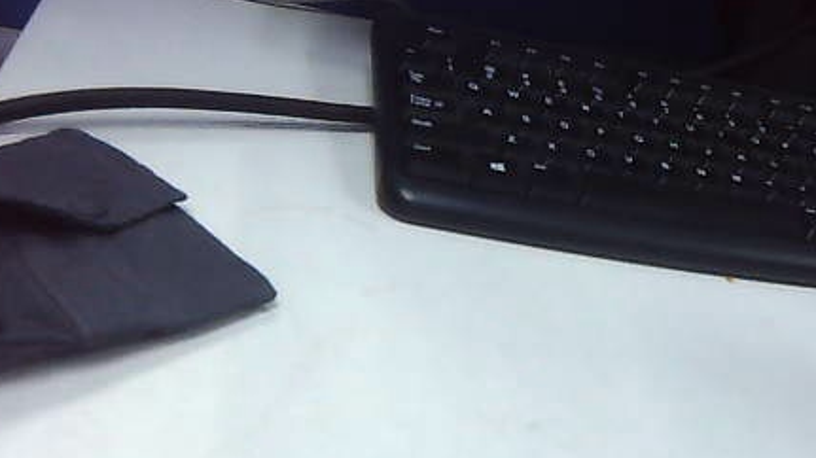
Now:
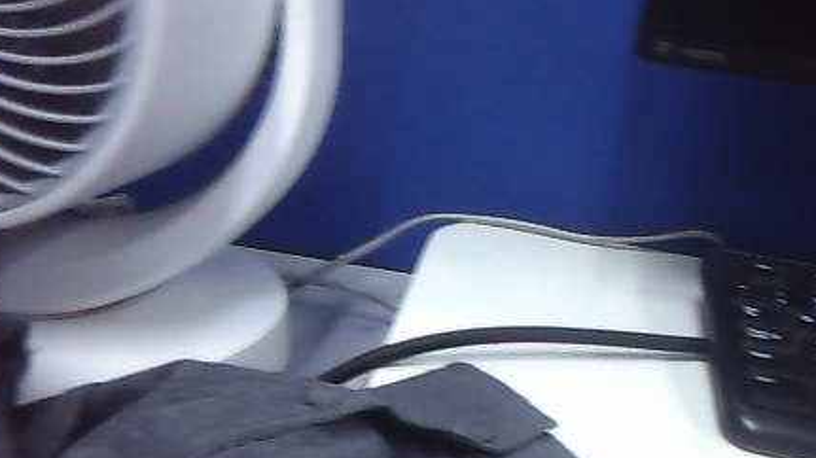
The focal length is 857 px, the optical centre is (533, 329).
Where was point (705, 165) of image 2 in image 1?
out of view
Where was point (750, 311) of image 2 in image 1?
[416, 77]
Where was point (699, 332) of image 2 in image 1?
[368, 100]
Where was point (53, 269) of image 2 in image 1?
out of view
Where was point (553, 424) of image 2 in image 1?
[182, 196]
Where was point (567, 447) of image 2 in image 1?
[196, 220]
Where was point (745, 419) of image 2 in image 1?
[402, 189]
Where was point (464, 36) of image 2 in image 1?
out of view
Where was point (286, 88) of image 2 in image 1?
out of view
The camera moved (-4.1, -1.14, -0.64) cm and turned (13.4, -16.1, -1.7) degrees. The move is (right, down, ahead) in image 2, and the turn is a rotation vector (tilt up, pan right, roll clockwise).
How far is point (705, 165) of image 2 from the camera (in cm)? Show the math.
Same point in image 1: out of view, so can't triangulate
Depth by eye ≈ 52.6 cm
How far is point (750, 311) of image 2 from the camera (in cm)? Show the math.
Same point in image 1: (416, 77)
Lens distortion: small
Without the rotation = (416, 77) rotated by (-13.4, 16.1, 1.7) degrees = (664, 285)
Parallax in x = 664 - 750 = -86 px
Pixels from centre = 664 - 533 = 131 px
Depth = (focal length × move right - pixels from centre × move ahead) / parallax = (857 × (-4.1) - 131 × (-0.64)) / (-86) = (-3513.7 - (-83.84)) / (-86) = -3429.86 / (-86) = 39.9 cm
